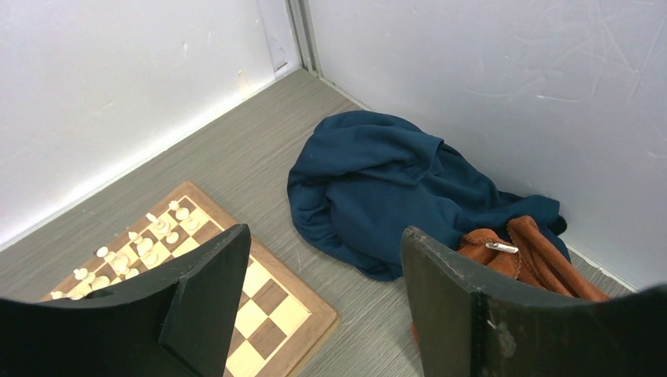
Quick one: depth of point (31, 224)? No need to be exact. Approx. 52 cm.
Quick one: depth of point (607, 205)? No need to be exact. Approx. 35 cm.
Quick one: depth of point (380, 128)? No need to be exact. Approx. 37 cm.
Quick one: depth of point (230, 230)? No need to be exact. Approx. 13 cm.
